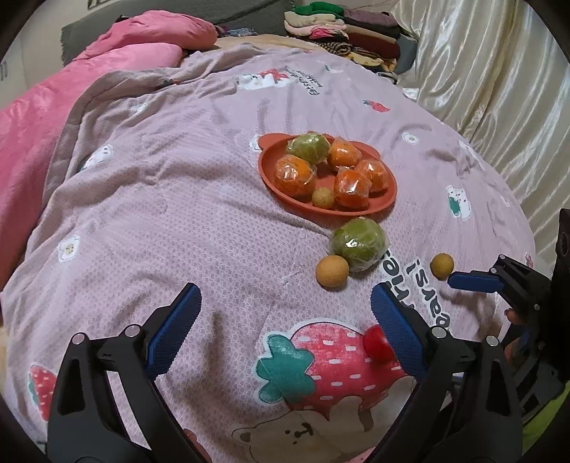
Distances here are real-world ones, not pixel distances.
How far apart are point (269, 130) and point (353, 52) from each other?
5.281 ft

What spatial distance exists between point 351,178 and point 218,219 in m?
0.132

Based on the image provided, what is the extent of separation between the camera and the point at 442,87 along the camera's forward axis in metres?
0.951

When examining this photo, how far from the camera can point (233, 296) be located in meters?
0.149

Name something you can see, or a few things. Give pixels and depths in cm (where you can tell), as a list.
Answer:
- pink duvet (53,106)
- orange plate (270,177): 21.8 cm
- mauve printed bedspread (177,213): 18.9 cm
- wrapped green fruit (359,243): 16.7 cm
- cream curtain (499,89)
- small yellow fruit (332,270): 16.3 cm

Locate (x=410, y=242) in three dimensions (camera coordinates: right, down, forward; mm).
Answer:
(132, 15, 202)

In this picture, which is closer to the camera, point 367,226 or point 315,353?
point 315,353

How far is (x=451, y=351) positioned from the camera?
5.1 centimetres

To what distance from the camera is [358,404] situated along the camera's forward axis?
0.114m

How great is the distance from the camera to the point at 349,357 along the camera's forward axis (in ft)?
0.455

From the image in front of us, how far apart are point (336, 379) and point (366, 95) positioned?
54.9 cm

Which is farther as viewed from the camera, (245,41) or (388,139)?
(245,41)

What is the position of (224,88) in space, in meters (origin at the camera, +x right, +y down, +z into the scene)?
(-0.117, -0.271, 0.351)

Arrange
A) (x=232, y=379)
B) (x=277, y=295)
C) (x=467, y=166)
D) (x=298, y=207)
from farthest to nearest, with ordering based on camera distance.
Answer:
(x=467, y=166) → (x=298, y=207) → (x=277, y=295) → (x=232, y=379)

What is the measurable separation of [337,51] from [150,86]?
1459 millimetres

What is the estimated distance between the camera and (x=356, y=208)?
0.216m

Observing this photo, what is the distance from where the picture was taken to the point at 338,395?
0.380 ft

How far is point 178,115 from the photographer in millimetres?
267
